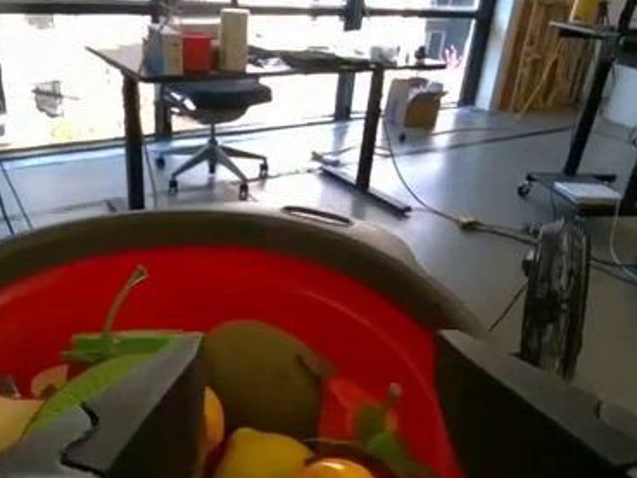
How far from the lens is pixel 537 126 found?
16.334ft

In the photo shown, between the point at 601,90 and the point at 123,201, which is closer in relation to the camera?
the point at 123,201

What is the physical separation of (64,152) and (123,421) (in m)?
3.63

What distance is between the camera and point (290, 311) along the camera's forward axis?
0.806 ft

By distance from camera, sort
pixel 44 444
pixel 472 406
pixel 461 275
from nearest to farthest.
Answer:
pixel 44 444, pixel 472 406, pixel 461 275

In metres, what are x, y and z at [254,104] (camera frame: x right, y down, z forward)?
(-0.320, -0.663, 2.757)

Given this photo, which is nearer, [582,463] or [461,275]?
[582,463]

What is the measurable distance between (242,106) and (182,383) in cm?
276.0

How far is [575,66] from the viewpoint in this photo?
5.33 metres

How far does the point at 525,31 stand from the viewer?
4927mm

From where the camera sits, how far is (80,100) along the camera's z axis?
3262 millimetres

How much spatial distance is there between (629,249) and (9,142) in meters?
3.42

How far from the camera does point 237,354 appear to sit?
0.688 ft

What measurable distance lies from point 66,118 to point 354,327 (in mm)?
3469

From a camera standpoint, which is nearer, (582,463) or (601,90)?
(582,463)

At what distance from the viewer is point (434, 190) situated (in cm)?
334.8

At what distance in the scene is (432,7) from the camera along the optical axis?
463.6 cm

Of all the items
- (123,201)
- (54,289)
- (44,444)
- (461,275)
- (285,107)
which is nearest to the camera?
(44,444)

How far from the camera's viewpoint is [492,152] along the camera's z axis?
13.640 ft

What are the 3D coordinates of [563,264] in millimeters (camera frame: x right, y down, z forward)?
(713, 77, 1686)

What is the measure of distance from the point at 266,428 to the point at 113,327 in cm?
8.4

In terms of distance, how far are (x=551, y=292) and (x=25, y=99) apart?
9.590 feet

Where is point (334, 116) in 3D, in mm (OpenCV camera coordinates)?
(105, -908, 4195)
